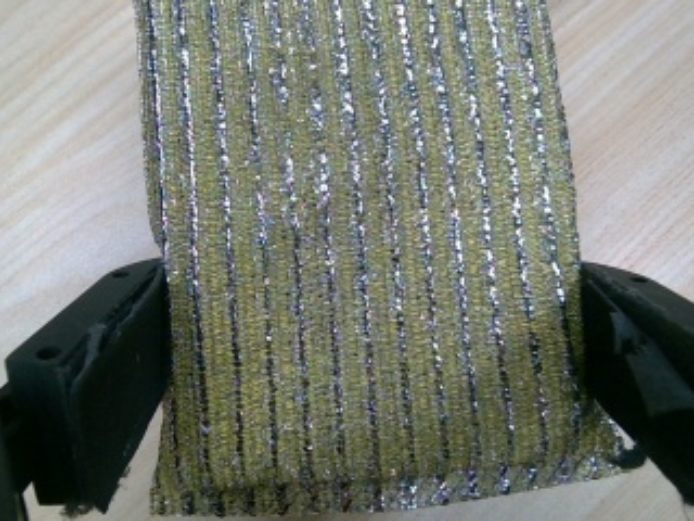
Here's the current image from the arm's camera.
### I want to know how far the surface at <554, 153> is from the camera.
It's 90 millimeters away.

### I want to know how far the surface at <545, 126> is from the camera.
It's 91 millimeters away.

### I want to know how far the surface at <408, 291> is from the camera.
It's 85 millimeters away.

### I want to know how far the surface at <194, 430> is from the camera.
It's 81 millimeters away.

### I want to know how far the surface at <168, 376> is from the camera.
It's 85 millimeters away.

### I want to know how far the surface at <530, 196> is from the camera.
It's 89 millimeters away.

